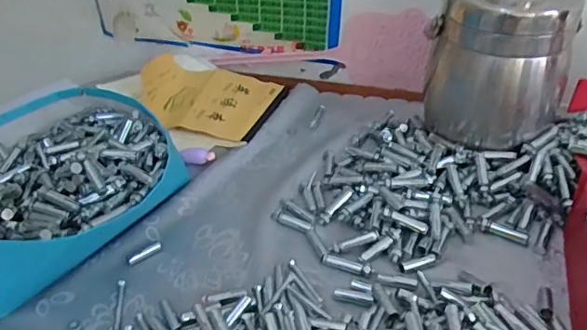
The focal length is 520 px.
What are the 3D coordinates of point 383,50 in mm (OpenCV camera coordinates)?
(144, -186, 844)

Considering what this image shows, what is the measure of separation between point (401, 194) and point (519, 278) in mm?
149

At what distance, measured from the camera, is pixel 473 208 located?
63.1 cm

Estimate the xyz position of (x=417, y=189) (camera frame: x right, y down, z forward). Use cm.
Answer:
(14.6, 2.8, 63.9)

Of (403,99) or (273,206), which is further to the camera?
(403,99)

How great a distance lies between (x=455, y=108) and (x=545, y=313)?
270mm

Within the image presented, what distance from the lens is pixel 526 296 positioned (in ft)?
1.769

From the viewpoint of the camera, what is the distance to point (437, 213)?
60.0 cm

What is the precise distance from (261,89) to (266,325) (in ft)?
1.502

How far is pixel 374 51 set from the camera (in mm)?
851

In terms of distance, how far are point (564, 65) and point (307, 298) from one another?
406 mm

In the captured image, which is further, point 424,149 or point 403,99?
point 403,99

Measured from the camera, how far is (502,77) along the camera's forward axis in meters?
0.647

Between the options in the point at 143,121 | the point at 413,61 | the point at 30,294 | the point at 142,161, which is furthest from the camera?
the point at 413,61

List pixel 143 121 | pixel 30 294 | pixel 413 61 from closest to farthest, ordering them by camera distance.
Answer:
pixel 30 294, pixel 143 121, pixel 413 61

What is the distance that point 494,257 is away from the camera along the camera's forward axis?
0.581 m

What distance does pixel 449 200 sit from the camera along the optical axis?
0.615 m

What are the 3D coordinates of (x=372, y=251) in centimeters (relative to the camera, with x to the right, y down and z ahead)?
(8.3, 9.1, 57.1)

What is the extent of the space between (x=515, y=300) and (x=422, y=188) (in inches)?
6.33

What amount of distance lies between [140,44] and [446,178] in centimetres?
63.5

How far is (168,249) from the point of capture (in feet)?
1.919

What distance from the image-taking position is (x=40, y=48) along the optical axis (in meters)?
1.398

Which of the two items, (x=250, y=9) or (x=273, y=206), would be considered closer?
(x=273, y=206)
